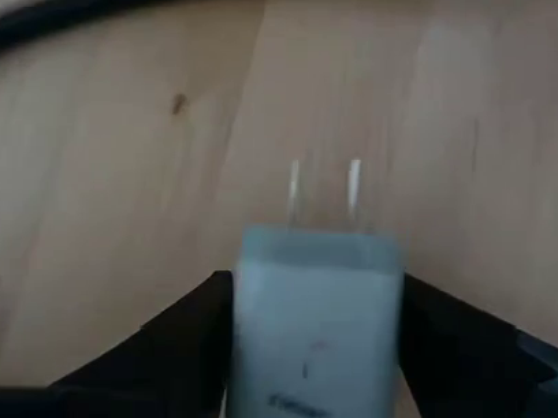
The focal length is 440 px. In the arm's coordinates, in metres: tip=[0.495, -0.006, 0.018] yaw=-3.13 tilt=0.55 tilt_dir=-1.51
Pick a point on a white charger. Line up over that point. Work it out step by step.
White charger: at (315, 332)
Going straight down, the gripper lands at: (308, 290)
Error right in the picture ≈ -0.001 m
Error up in the picture ≈ -0.008 m
Picture right, in the arm's axes = (cos(yaw), sin(yaw)) = (cos(-3.13), sin(-3.13)) = (-1.000, -0.012)
Picture up, in the arm's axes = (-sin(yaw), cos(yaw)) = (0.012, -1.000)
Move = error right * picture right + error up * picture up = -0.001 * (-1.000, -0.012) + (-0.008) * (0.012, -1.000) = (0.001, 0.008) m
Goal = tip + move = (0.495, -0.006) + (0.001, 0.008) = (0.496, 0.002) m
Length of the move = sqrt(0.001^2 + 0.008^2) = 0.008 m
Lined up to begin with (within 0.02 m)? 0.008 < 0.02, so yes
